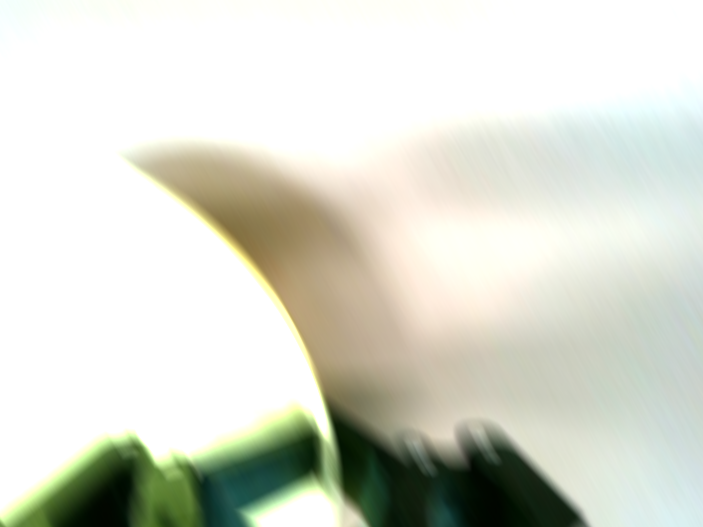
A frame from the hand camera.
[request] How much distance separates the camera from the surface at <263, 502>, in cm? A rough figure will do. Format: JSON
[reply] {"result_cm": 9}
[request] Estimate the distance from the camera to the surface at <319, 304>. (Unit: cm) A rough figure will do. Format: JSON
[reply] {"result_cm": 17}
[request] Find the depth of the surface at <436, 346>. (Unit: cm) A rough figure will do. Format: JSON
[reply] {"result_cm": 17}
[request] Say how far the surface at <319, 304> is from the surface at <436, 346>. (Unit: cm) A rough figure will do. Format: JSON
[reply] {"result_cm": 5}
